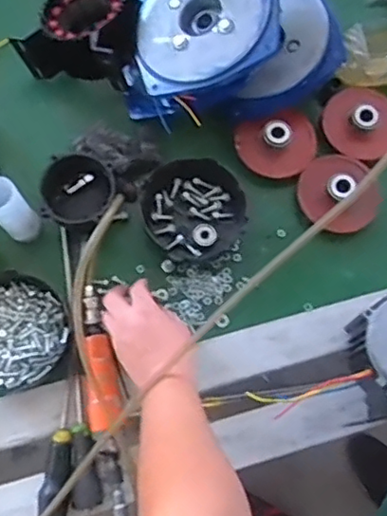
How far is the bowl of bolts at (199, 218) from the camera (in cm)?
84.6
